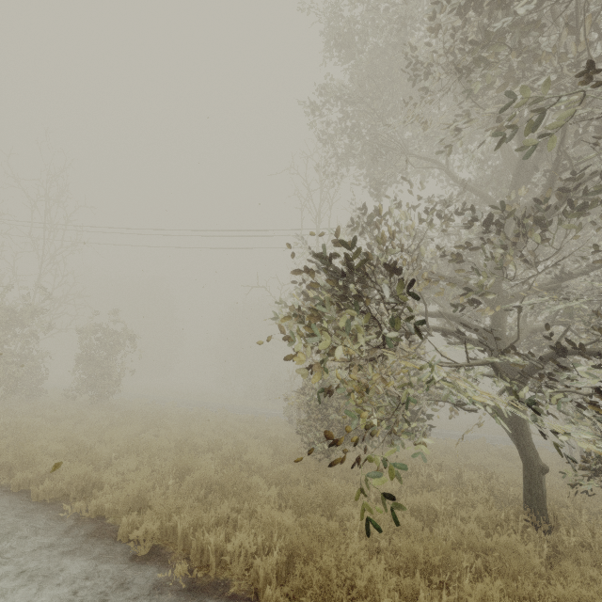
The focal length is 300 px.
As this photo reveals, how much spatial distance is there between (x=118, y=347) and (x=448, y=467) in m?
16.7

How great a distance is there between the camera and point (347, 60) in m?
10.4

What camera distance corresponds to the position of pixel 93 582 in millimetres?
3918

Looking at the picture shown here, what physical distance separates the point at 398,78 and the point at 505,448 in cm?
1981

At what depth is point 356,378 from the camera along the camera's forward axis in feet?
12.1

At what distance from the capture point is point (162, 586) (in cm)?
392

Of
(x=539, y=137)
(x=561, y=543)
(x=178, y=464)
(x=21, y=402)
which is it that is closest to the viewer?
(x=539, y=137)

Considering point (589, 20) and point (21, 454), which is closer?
point (589, 20)

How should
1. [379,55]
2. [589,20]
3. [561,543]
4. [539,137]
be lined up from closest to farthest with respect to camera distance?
[539,137] < [589,20] < [561,543] < [379,55]

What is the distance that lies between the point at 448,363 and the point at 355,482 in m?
5.10

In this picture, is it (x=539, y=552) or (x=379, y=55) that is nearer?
(x=539, y=552)

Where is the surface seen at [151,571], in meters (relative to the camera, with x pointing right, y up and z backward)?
(-2.08, -3.78, -4.20)

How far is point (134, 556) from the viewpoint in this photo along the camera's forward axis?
446 centimetres

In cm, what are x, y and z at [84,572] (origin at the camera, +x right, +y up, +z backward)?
(-295, -369, -410)

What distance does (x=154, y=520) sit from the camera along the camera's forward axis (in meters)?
4.97

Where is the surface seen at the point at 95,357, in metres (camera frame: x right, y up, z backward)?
(-11.41, -3.16, -16.70)

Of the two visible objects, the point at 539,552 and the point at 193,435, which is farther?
the point at 193,435

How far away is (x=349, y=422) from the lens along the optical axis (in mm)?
9664
